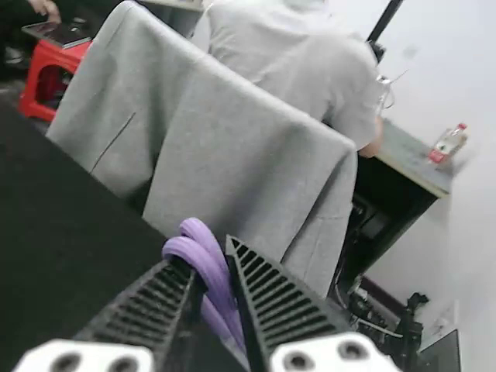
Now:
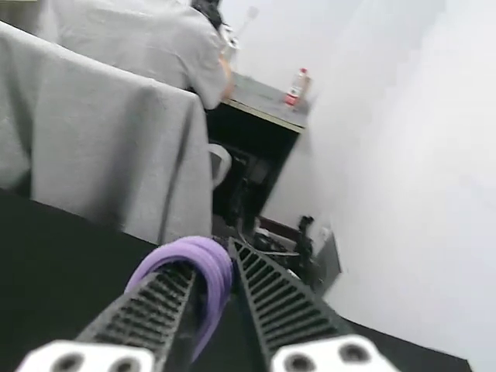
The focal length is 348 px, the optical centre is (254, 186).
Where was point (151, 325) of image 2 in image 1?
on the gripper
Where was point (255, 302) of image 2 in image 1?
on the gripper
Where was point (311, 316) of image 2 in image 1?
on the gripper
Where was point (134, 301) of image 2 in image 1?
on the gripper
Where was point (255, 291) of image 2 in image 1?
on the gripper
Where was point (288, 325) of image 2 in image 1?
on the gripper
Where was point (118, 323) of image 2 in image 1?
on the gripper
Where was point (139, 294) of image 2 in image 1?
on the gripper
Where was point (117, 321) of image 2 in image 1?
on the gripper
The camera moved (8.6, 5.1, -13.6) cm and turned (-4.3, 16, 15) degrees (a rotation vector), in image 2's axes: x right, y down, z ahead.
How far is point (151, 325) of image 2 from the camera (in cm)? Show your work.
In image 1: it moves with the camera, so can't triangulate
Depth by eye ≈ 8.7 cm
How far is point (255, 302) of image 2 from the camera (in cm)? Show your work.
In image 1: it moves with the camera, so can't triangulate
Depth by eye ≈ 9.7 cm
